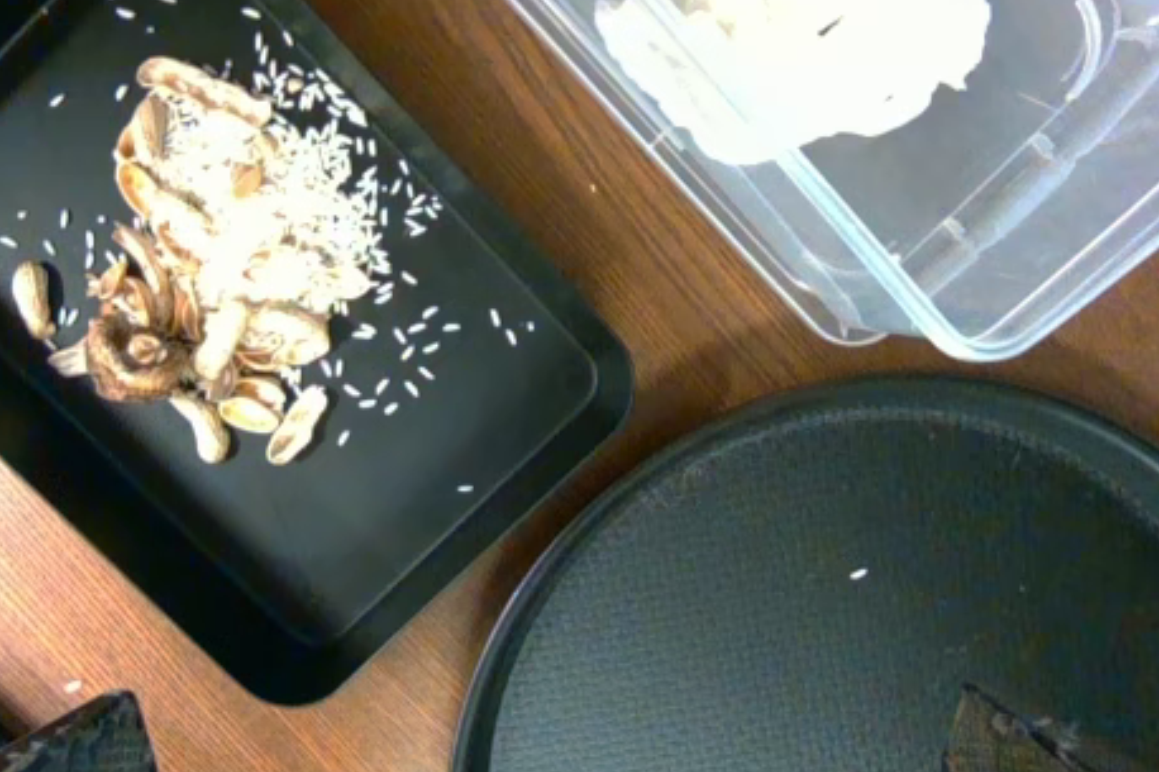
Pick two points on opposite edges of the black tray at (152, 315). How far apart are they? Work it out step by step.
Real size ≈ 19.4 cm
Edges: (10, 462), (376, 87)
Size in the image = √((376 - 10)² + (462 - 87)²) = 524 px
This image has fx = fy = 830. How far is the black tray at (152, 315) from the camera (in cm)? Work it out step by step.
Distance from the camera = focal length · real size / size in the image = 830 · 19.4 / 524 = 30.7 cm
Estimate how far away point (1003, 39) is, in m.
0.32
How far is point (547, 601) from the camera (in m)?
0.34
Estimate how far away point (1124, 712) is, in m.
0.36
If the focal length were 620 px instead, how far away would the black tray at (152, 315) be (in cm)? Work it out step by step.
Distance from the camera = focal length · real size / size in the image = 620 · 19.4 / 524 = 23.0 cm
